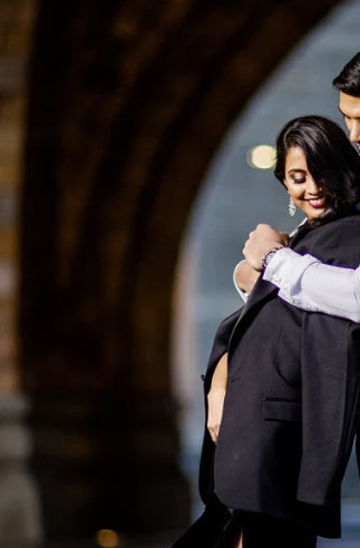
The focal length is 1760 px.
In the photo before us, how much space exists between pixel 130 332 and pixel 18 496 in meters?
3.68

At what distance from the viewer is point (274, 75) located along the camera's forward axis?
2237 cm

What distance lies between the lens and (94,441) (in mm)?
19861

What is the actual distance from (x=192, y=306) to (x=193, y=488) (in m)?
27.7

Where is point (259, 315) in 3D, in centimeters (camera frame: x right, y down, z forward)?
(18, 10, 403)

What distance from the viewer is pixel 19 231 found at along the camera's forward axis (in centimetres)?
1872

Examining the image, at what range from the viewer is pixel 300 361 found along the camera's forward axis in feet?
12.9

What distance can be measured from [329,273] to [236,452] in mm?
448

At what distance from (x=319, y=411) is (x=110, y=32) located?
16.3 m

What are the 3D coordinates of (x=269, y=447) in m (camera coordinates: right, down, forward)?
(0.20, 0.38, 3.88)

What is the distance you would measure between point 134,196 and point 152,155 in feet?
1.82

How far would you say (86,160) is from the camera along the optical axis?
67.2 ft

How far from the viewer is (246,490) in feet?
12.6

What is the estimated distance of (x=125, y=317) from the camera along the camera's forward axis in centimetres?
2147

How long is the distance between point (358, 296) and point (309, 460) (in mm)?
377

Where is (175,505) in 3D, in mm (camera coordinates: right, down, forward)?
(-54, 2759, 20960)

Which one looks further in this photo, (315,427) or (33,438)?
(33,438)

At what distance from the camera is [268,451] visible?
3.88 m

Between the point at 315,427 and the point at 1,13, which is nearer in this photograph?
the point at 315,427

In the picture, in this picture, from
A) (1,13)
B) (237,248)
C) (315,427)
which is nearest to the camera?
(315,427)

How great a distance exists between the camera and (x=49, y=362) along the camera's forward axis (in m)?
19.9

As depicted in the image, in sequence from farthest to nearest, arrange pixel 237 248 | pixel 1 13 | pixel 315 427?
pixel 237 248, pixel 1 13, pixel 315 427
